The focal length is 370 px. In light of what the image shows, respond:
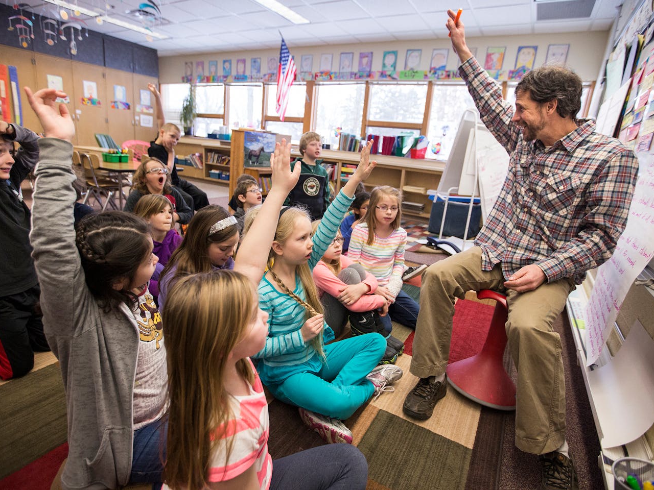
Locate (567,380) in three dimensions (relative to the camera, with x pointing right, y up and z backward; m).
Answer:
(1.19, -0.67, -1.85)

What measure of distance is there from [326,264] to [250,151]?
9.18ft

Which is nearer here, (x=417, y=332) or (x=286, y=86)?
(x=417, y=332)

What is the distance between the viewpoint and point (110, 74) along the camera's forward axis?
7864 millimetres

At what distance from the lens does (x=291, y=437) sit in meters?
1.35

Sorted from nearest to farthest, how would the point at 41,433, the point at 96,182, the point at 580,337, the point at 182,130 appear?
the point at 41,433 → the point at 580,337 → the point at 96,182 → the point at 182,130

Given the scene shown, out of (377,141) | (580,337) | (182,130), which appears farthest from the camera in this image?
(182,130)

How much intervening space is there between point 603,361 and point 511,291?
58 cm

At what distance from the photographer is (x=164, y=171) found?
2.60 m

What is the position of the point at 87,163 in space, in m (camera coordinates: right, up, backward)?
(-3.08, 1.05, -4.61)

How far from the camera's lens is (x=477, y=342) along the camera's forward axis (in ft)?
7.07

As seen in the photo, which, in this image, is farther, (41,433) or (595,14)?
(595,14)

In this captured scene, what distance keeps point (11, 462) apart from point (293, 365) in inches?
38.1

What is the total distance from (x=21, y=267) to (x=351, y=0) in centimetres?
473

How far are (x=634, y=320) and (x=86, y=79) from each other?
9493 mm

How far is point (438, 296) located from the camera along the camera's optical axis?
1.54 meters

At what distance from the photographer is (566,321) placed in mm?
2564

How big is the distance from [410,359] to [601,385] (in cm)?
82

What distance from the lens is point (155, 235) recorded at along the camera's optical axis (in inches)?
79.8

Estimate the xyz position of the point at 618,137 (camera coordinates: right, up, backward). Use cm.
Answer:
(197, 73, -253)

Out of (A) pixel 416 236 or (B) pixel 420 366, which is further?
(A) pixel 416 236

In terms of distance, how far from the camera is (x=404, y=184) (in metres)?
6.19

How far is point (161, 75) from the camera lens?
8.91 metres
